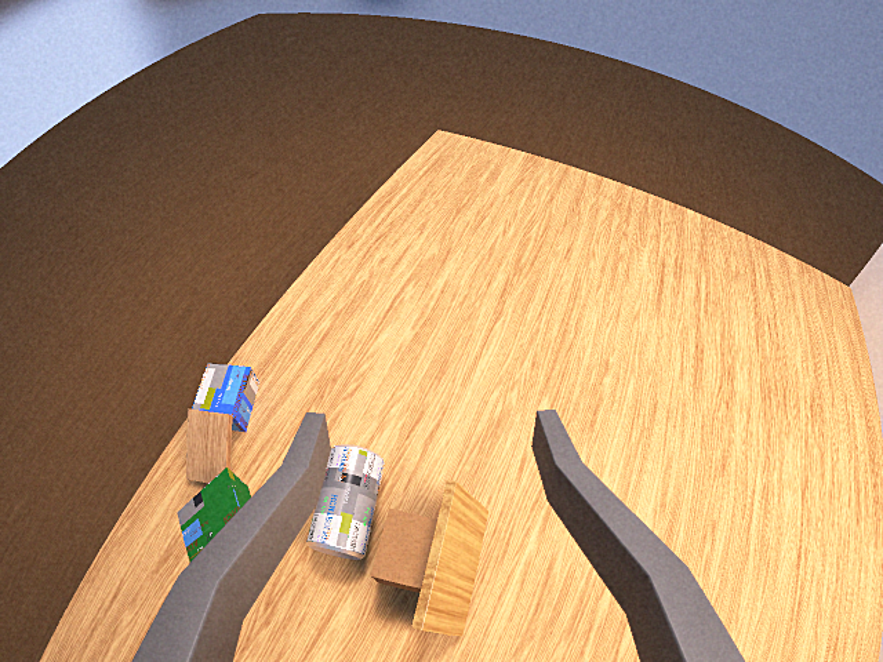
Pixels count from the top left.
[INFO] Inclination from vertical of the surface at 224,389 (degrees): 90
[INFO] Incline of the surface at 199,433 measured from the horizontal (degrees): 28
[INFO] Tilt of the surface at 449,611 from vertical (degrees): 27
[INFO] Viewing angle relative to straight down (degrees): 37
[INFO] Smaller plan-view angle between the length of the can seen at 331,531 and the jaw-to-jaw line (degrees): 80
